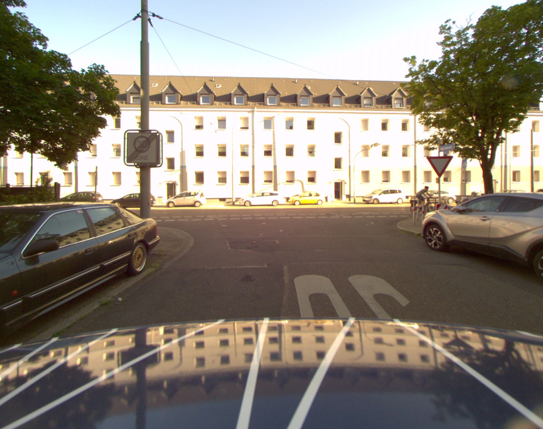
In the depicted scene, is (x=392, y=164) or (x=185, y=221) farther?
(x=392, y=164)

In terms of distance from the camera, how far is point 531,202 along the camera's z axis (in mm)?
4637

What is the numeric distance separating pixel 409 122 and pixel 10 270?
35.4m

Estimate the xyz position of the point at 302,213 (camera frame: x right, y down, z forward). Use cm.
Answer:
(205, -10, 1715)

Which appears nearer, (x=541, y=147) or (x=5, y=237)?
(x=5, y=237)

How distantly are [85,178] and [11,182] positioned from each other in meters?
7.87

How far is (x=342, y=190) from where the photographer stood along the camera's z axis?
1182 inches

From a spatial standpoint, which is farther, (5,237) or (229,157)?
(229,157)

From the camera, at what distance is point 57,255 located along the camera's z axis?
3.14 metres

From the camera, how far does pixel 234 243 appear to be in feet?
26.4

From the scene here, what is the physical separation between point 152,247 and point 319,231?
6.34 metres

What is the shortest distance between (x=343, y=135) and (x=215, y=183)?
15823 mm

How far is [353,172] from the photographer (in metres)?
29.5

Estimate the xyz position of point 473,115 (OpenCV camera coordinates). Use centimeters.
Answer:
(1066, -524, 1317)

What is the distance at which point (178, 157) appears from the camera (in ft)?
90.2

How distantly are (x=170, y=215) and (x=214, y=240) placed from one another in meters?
9.51

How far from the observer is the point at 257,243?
8.08m

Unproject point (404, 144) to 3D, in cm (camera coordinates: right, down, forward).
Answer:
(1581, -843, 2974)

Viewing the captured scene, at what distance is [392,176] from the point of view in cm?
3005

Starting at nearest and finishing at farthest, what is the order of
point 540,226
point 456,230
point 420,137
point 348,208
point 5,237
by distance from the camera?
point 5,237 → point 540,226 → point 456,230 → point 348,208 → point 420,137

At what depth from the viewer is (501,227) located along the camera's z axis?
482 centimetres

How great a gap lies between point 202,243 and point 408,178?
2965cm

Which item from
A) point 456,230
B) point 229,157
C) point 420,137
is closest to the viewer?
point 456,230
